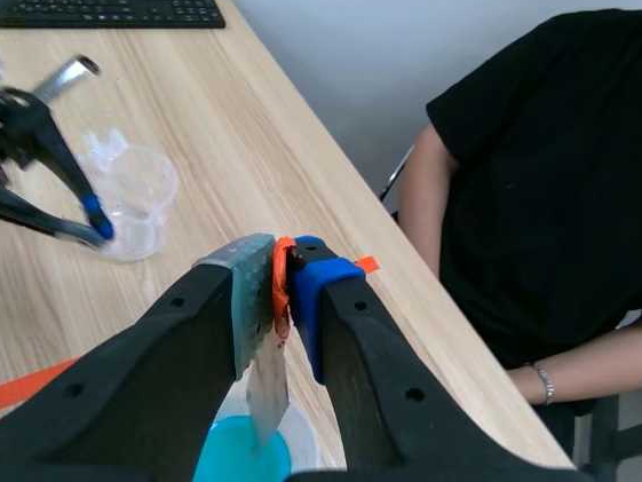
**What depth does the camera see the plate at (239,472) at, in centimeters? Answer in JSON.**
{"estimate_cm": 36.0}

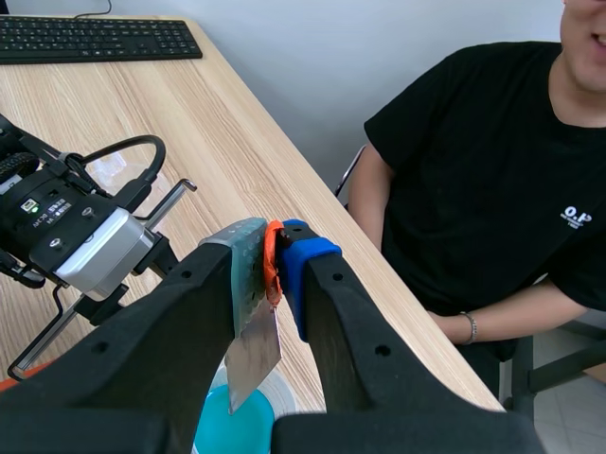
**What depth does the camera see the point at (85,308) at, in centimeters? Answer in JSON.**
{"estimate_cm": 23.8}

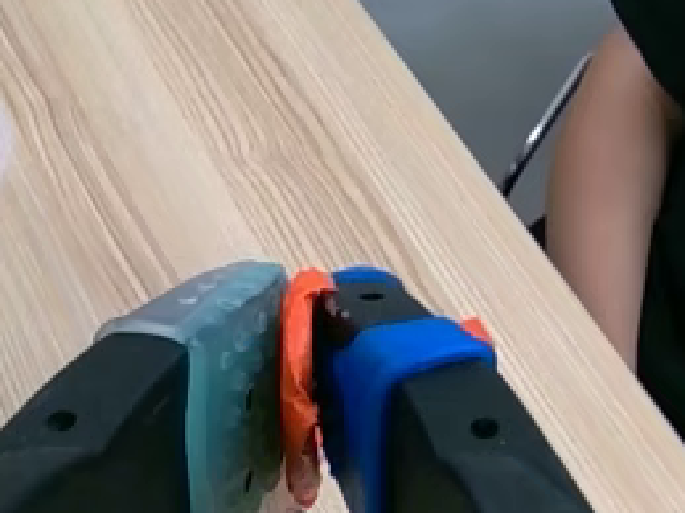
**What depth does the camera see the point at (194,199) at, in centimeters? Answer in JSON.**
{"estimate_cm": 53.9}

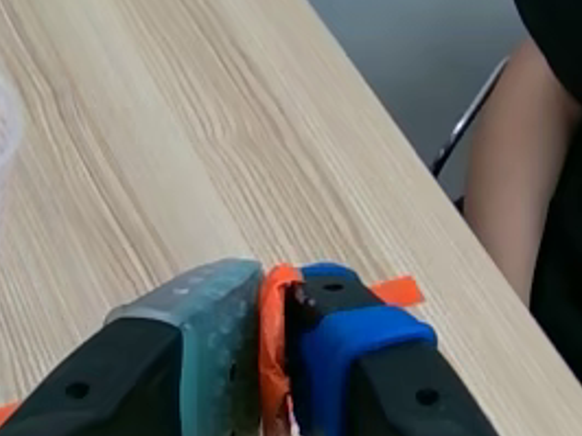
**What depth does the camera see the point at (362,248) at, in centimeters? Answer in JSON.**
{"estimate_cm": 53.7}

